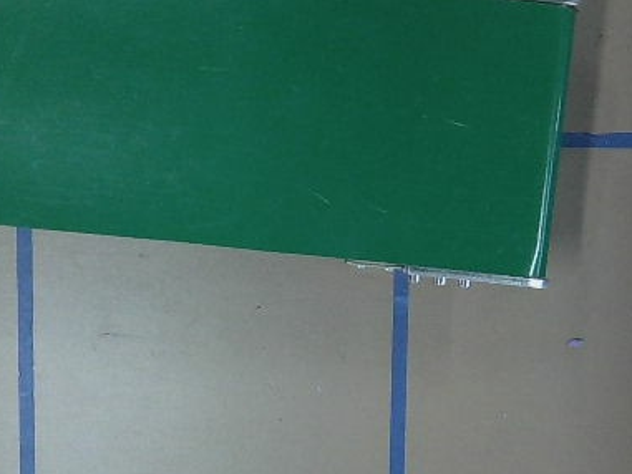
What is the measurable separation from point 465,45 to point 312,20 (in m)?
0.08

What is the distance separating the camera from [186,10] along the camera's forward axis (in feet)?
1.40

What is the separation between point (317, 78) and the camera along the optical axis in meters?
0.42

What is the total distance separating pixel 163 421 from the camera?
1.670 ft

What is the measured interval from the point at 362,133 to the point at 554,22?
121 millimetres

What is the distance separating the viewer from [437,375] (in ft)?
1.63

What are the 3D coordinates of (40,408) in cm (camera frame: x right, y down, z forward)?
(-18.1, 11.3, 51.3)

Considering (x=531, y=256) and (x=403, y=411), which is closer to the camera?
(x=531, y=256)

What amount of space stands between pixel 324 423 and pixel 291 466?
0.04 metres

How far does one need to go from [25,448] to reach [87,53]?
10.38 inches

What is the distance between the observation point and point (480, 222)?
1.375 feet

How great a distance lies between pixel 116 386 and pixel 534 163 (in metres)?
0.30

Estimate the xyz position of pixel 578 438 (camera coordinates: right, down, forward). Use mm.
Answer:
(173, 133, 493)

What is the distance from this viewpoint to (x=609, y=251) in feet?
1.60

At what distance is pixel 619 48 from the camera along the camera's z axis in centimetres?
48.0

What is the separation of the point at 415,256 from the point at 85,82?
205 mm

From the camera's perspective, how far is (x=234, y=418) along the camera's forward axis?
506mm

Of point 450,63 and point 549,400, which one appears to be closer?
point 450,63

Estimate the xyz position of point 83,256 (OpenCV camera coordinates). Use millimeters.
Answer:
(-150, 13, 506)

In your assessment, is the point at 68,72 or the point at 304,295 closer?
the point at 68,72

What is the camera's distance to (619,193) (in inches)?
19.08
